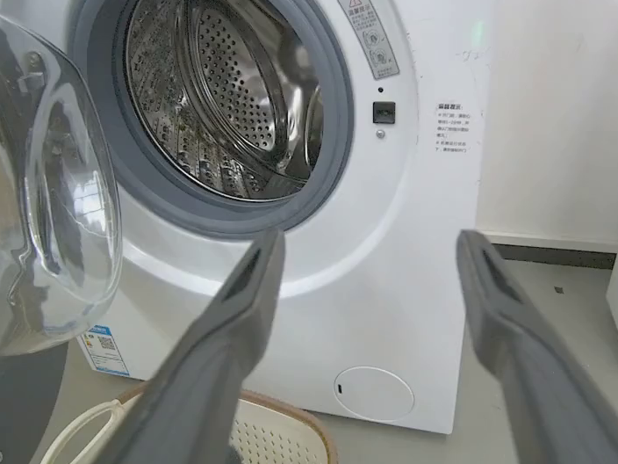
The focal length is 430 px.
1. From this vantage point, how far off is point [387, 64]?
~39.6 centimeters
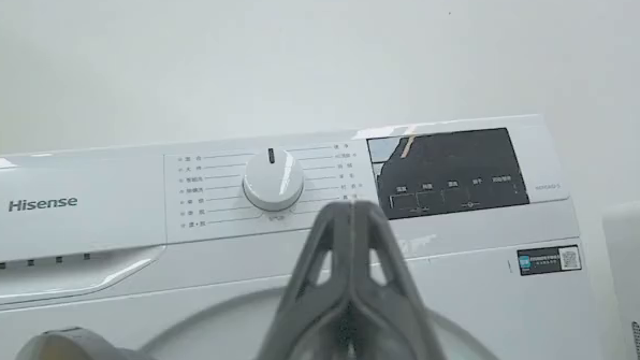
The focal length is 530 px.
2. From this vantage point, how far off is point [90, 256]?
~46.4 centimeters
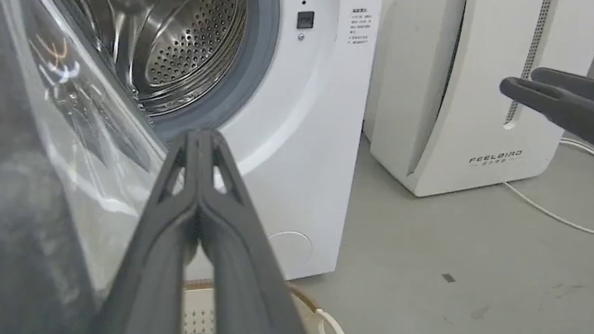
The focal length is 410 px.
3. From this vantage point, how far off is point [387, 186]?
~108.1 centimeters
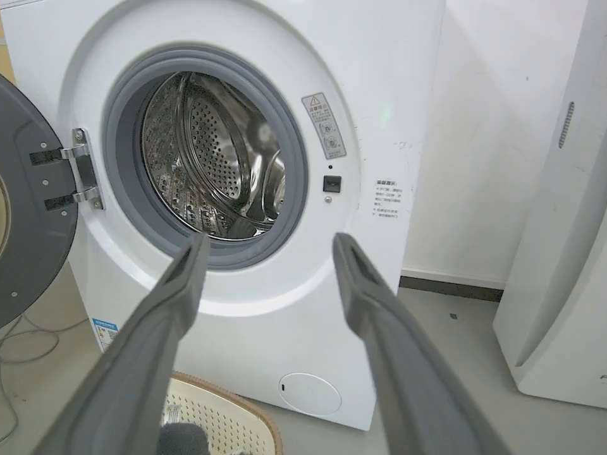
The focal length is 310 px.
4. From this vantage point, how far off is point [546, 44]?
~70.1 centimeters
